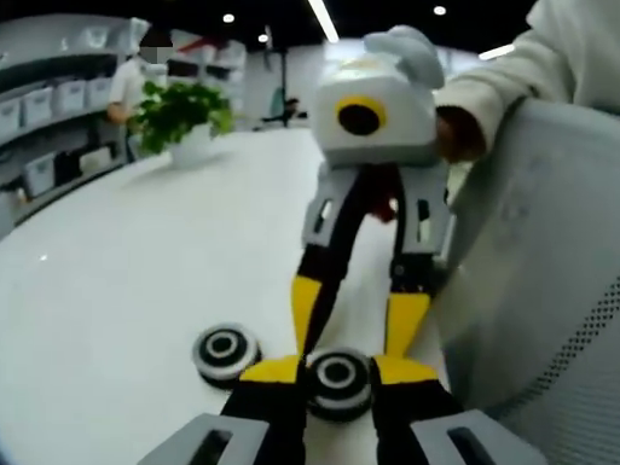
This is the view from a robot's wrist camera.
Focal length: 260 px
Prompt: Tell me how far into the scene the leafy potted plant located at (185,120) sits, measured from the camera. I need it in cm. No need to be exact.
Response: Approximately 64cm.

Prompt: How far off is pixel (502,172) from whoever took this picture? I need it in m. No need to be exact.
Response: Approximately 0.17m.

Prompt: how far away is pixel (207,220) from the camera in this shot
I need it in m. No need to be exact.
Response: Approximately 0.35m.

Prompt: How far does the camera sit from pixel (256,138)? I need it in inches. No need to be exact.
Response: Approximately 50in.

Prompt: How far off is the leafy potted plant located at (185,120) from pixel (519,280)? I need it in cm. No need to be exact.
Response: Approximately 80cm.

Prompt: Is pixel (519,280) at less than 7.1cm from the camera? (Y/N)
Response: N.

